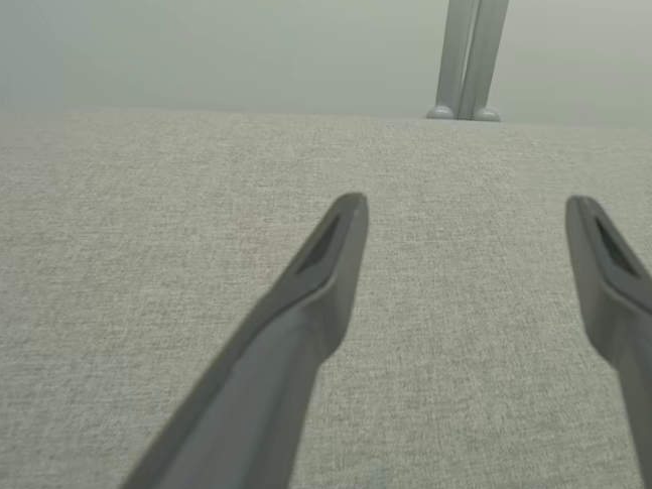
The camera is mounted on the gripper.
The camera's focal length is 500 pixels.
Prompt: Tell me the distance from the camera to the point at (339, 432).
1) 177 millimeters 2) 85 millimeters
Response: 1) 177 millimeters

Prompt: Tell me the distance from the camera to the point at (351, 140).
1) 623 millimeters 2) 332 millimeters
Response: 2) 332 millimeters

Prompt: Tell me the distance from the camera to the point at (424, 13).
1) 2355 millimeters 2) 573 millimeters 3) 4775 millimeters 4) 1162 millimeters
Response: 2) 573 millimeters

Prompt: Tell me the distance from the camera to the point at (159, 123).
1) 523 millimeters 2) 357 millimeters
Response: 2) 357 millimeters

Prompt: Tell me the distance from the camera to the point at (186, 66).
1) 639 millimeters 2) 1761 millimeters 3) 1061 millimeters 4) 385 millimeters
Response: 1) 639 millimeters

